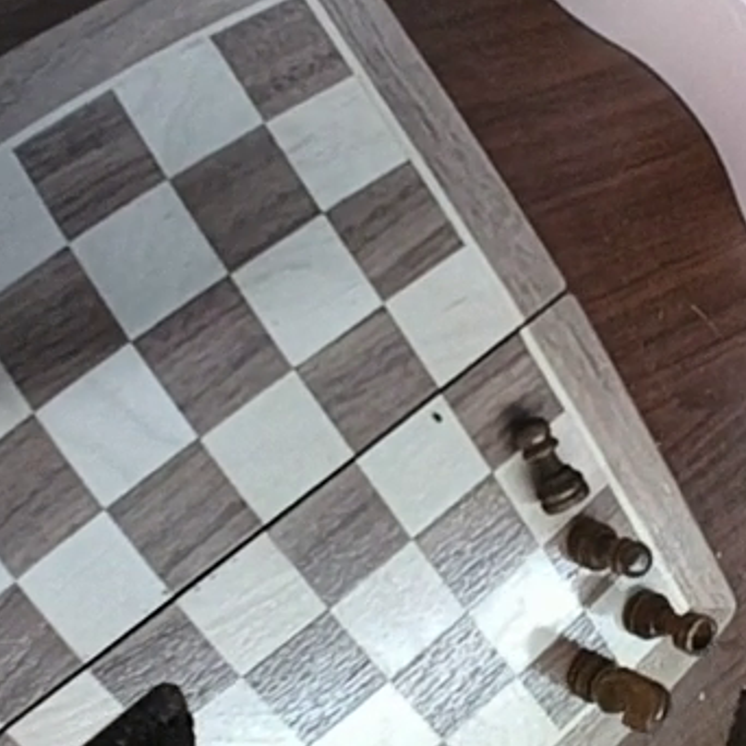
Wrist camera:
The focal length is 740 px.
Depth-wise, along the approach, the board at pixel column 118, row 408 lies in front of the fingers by 8cm.
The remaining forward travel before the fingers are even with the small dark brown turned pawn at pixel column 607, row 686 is 8cm.
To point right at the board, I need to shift 9cm left and 0cm up.
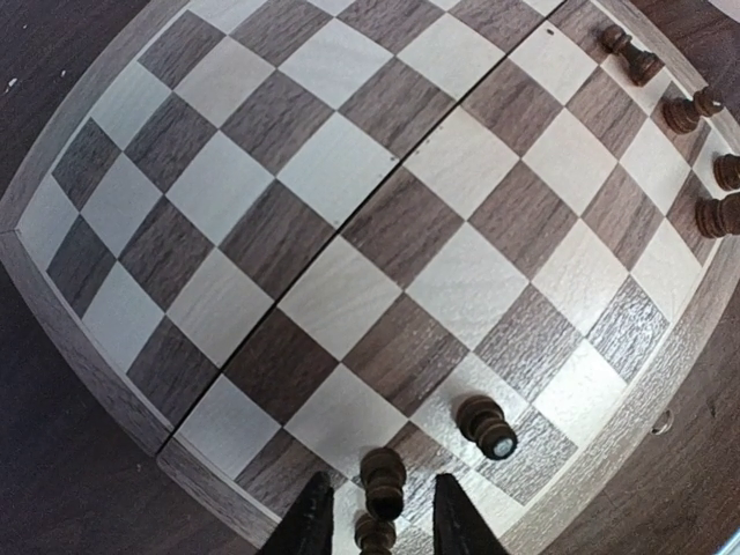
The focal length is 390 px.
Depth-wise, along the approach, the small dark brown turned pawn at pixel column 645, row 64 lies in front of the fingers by 8cm.
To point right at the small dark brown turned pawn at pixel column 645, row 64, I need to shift 10cm right and 12cm up.
